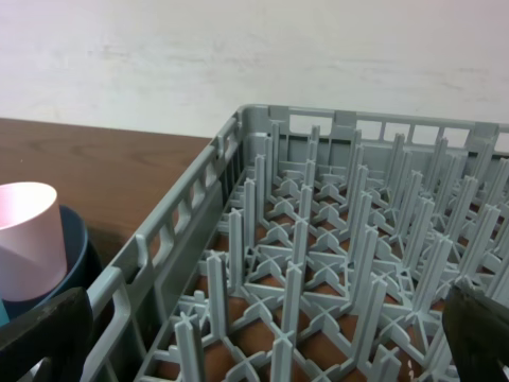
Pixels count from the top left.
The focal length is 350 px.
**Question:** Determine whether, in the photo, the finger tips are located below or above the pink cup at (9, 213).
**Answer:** Below.

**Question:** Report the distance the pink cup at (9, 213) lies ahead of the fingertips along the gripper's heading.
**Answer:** Approx. 18.0 cm.

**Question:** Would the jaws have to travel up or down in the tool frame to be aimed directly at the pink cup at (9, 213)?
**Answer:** Down.

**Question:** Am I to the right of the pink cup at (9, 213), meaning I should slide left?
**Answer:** yes

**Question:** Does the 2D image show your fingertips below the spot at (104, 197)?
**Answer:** Yes.

